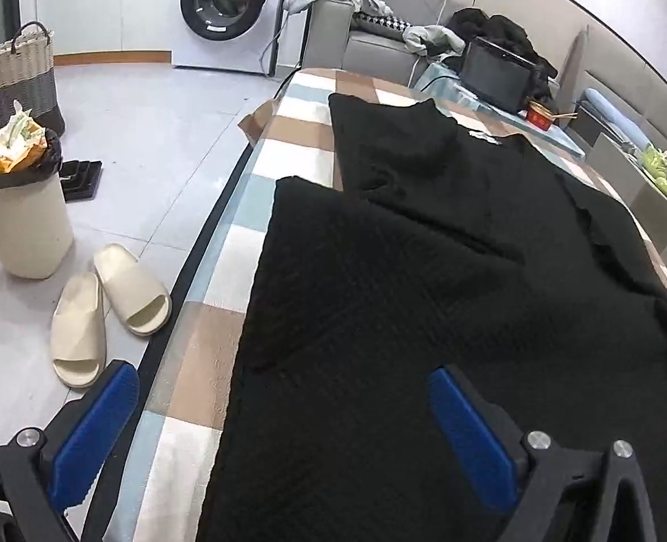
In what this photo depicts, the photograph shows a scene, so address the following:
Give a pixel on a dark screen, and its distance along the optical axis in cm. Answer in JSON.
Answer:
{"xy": [499, 74], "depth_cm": 114.6}

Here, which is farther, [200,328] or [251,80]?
[251,80]

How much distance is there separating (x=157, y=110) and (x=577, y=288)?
5.737 ft

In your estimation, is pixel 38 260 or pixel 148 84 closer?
pixel 38 260

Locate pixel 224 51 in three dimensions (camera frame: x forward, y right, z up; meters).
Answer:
(1.785, -0.624, 1.357)

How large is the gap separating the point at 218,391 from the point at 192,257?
30.92 inches

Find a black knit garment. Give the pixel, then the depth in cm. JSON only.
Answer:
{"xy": [405, 276], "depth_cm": 23.8}

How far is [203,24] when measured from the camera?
5.239 ft

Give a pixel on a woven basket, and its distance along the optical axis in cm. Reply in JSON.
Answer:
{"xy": [14, 77], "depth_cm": 69.3}

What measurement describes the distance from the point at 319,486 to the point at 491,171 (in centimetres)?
43.1

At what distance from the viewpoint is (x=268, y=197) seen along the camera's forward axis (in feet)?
0.92

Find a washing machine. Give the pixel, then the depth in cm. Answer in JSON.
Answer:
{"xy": [229, 9], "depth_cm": 159.9}

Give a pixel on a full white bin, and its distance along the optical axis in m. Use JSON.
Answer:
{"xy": [14, 213], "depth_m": 0.539}

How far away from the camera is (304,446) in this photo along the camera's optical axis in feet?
0.54

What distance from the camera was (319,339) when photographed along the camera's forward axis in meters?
0.20

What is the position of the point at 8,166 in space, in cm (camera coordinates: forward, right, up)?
(46.5, -65.5, 22.0)

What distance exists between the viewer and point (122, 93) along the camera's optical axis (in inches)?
58.92

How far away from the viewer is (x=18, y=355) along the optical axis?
0.55 m

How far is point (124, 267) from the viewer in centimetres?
73.6

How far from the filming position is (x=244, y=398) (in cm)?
17.0

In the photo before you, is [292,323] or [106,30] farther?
[106,30]

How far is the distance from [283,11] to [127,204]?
1.51 metres
